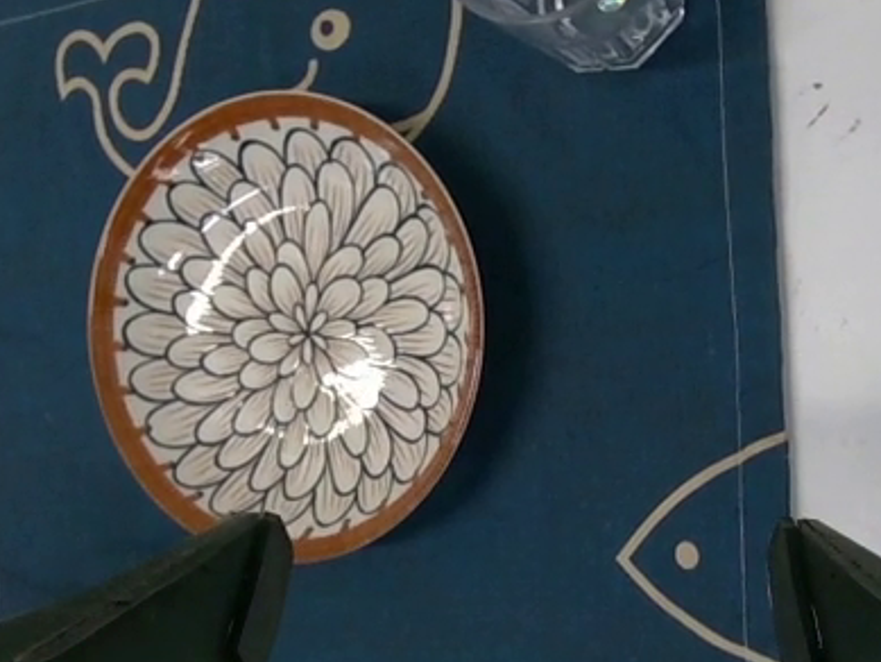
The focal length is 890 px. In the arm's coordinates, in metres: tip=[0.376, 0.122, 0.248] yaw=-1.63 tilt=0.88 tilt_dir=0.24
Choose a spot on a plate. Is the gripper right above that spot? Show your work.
Plate: at (291, 304)
Going straight down, the gripper lands at: (739, 444)
Gap right in the picture ~ -0.207 m
Gap up in the picture ~ 0.062 m
Picture right, in the arm's axes = (cos(yaw), sin(yaw)) = (cos(-1.63), sin(-1.63)) = (-0.059, -0.998)
Picture up, in the arm's axes = (-sin(yaw), cos(yaw)) = (0.998, -0.059)
Move = gap right * picture right + gap up * picture up = -0.207 * (-0.059, -0.998) + 0.062 * (0.998, -0.059) = (0.074, 0.203) m
Target = tip + move = (0.376, 0.122) + (0.074, 0.203) = (0.450, 0.325) m
Length of the move = sqrt(0.074**2 + 0.203**2) = 0.216 m
Lined up (within 0.02 m)? 0.216 >= 0.02, so no
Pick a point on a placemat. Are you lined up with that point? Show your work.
Placemat: at (580, 563)
Going straight down, the gripper lands at: (739, 444)
Gap right in the picture ~ -0.068 m
Gap up in the picture ~ -0.053 m
Picture right, in the arm's axes = (cos(yaw), sin(yaw)) = (cos(-1.63), sin(-1.63)) = (-0.059, -0.998)
Picture up, in the arm's axes = (-sin(yaw), cos(yaw)) = (0.998, -0.059)
Move = gap right * picture right + gap up * picture up = -0.068 * (-0.059, -0.998) + (-0.053) * (0.998, -0.059) = (-0.049, 0.071) m
Target = tip + move = (0.376, 0.122) + (-0.049, 0.071) = (0.327, 0.193) m
Length of the move = sqrt((-0.049)**2 + 0.071**2) = 0.086 m
Lined up (within 0.02 m)? 0.086 >= 0.02, so no
